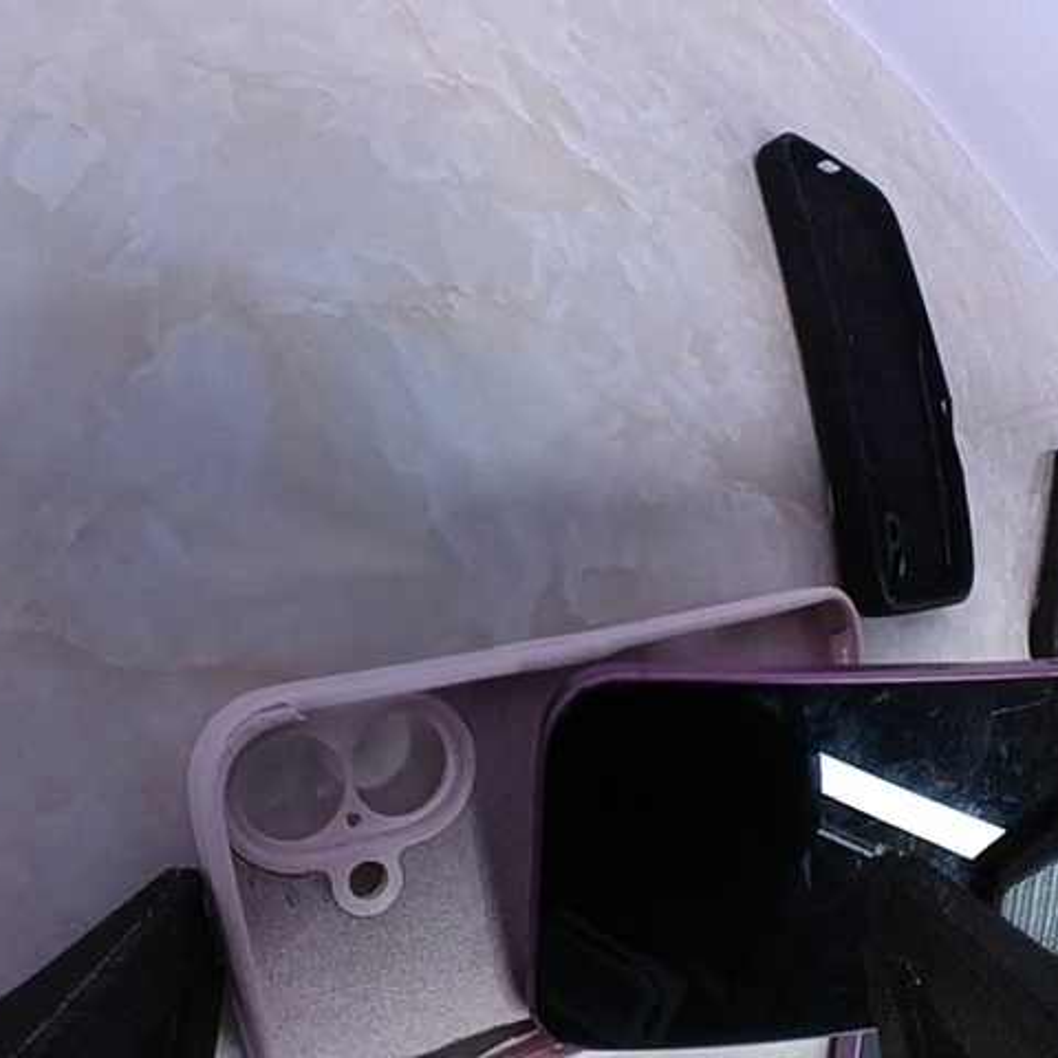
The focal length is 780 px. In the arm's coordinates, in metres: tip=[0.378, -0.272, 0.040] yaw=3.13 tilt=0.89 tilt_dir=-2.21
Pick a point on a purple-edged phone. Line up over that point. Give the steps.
Purple-edged phone: pixel (717, 805)
Where the gripper would land: (434, 878)
Error right in the picture: about 0.031 m
Error up in the picture: about 0.011 m
Picture right, in the arm's axes = (cos(yaw), sin(yaw)) = (cos(3.13), sin(3.13)) = (-1.000, 0.012)
Picture up, in the arm's axes = (-sin(yaw), cos(yaw)) = (-0.012, -1.000)
Move = error right * picture right + error up * picture up = 0.031 * (-1.000, 0.012) + 0.011 * (-0.012, -1.000) = (-0.031, -0.011) m
New position = tip + move = (0.378, -0.272) + (-0.031, -0.011) = (0.347, -0.283) m
Length of the move = sqrt((-0.031)^2 + (-0.011)^2) = 0.033 m
Lined up before the move (within 0.02 m)? 0.033 >= 0.02, so no
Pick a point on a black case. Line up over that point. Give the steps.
Black case: pixel (878, 397)
Where the gripper would land: (434, 878)
Error right in the picture: about 0.148 m
Error up in the picture: about 0.115 m
Picture right, in the arm's axes = (cos(yaw), sin(yaw)) = (cos(3.13), sin(3.13)) = (-1.000, 0.012)
Picture up, in the arm's axes = (-sin(yaw), cos(yaw)) = (-0.012, -1.000)
Move = error right * picture right + error up * picture up = 0.148 * (-1.000, 0.012) + 0.115 * (-0.012, -1.000) = (-0.149, -0.113) m
New position = tip + move = (0.378, -0.272) + (-0.149, -0.113) = (0.229, -0.385) m
Length of the move = sqrt((-0.149)^2 + (-0.113)^2) = 0.187 m
Lined up before the move (within 0.02 m)? 0.187 >= 0.02, so no
